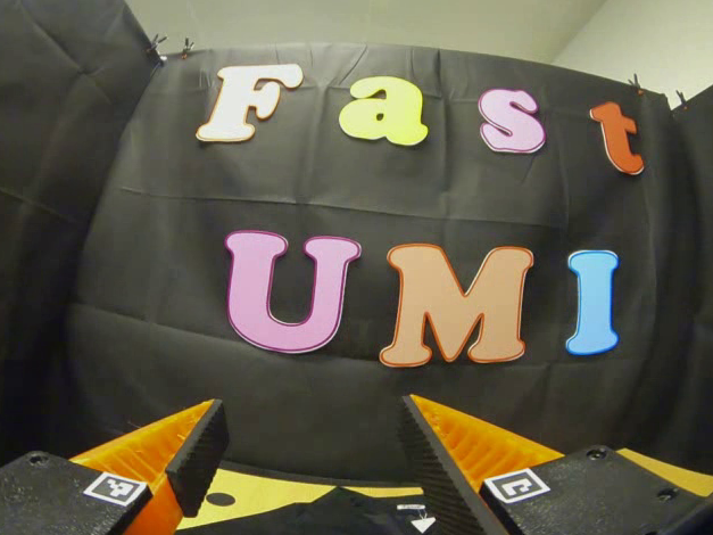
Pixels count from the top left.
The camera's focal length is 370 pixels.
> What's the z-distance of pixel 112,106 from the camera?
A: 76 cm
B: 121 cm
A
> Compute the norm of the vector from pixel 255,40 to pixel 313,79.
A: 83 cm
B: 365 cm
C: 174 cm
D: 766 cm
C
> Pixel 255,40 is how far from the camera?
A: 55 cm
B: 382 cm
C: 106 cm
D: 201 cm
D
> Could you work out the distance between pixel 231,171 and pixel 326,122?
A: 6 cm
B: 10 cm
C: 29 cm
D: 17 cm
C
> How far away from the viewer does pixel 326,122 sit?
A: 730 cm
B: 357 cm
C: 175 cm
D: 85 cm
D
> Depth to pixel 389,376, please.
A: 39 cm
B: 73 cm
B
> Work out how far pixel 156,454 is from pixel 389,376.
A: 146 cm
B: 68 cm
B
